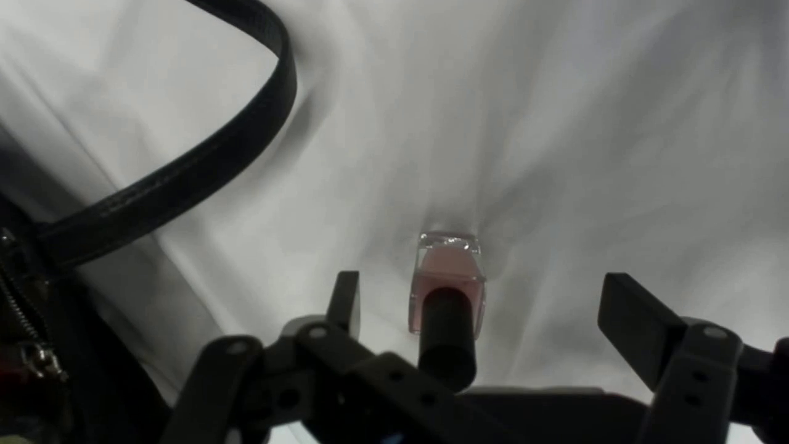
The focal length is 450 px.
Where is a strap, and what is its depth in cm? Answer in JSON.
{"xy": [130, 213], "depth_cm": 13.7}
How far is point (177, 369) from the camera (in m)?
0.235
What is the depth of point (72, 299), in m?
0.172
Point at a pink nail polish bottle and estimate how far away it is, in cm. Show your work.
Position in the image: (447, 267)
Opposite edges: (412, 281), (484, 287)
Size in the image = sqrt((484 - 412)^2 + (287 - 281)^2) = 72 px
Real size: about 2.6 cm
Distance = focal length * real size / size in the image = 450 * 2.6 / 72 = 16.2 cm
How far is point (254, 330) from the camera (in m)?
0.223
